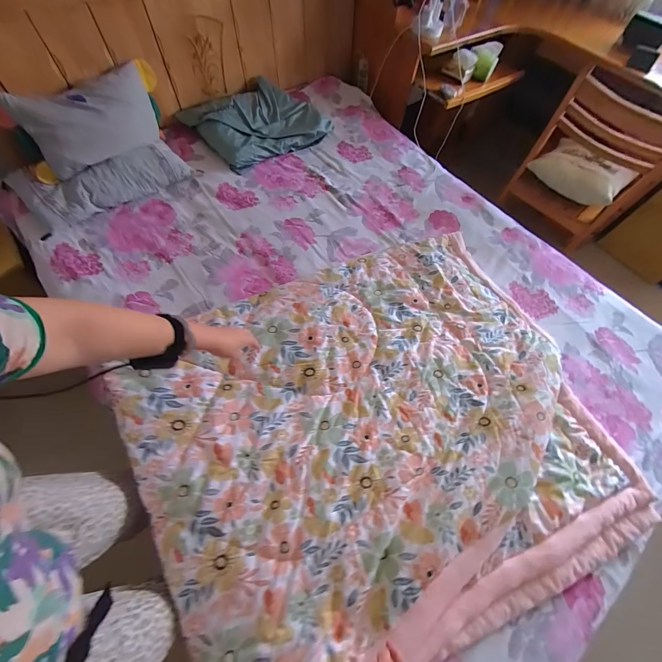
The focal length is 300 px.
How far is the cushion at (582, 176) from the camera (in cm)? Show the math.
Endpoints: (527, 166), (638, 174)
Physical size ~ 47.8 cm
Size in pixels = sqrt((638 - 527)**2 + (174 - 166)**2) = 111 px
Distance = focal length * physical size / size in pixels = 300 * 47.8 / 111 = 129.2 cm
